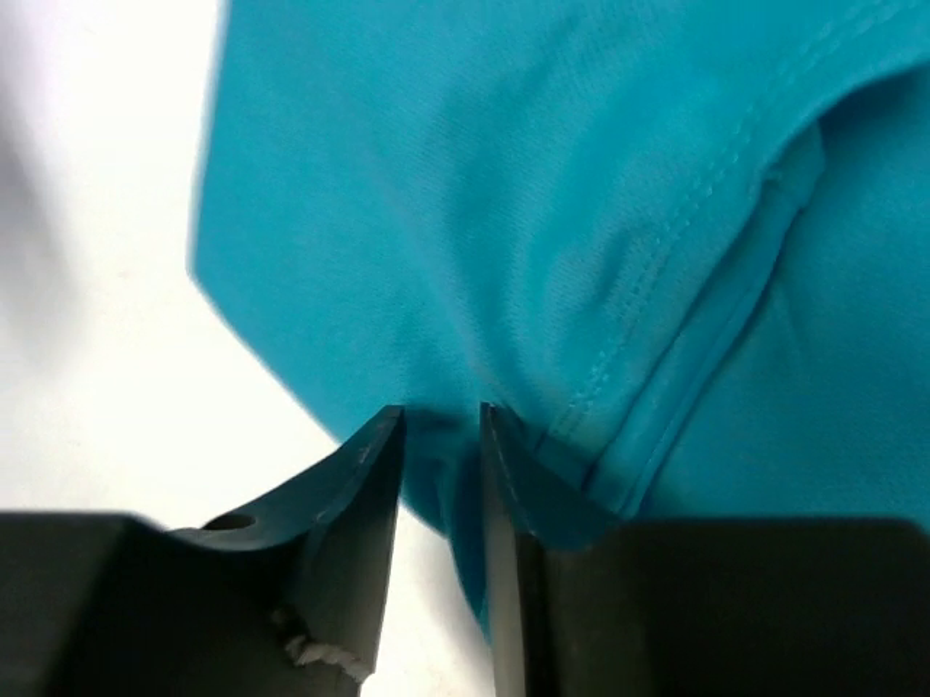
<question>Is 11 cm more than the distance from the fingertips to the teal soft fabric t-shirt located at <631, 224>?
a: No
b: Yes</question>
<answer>b</answer>
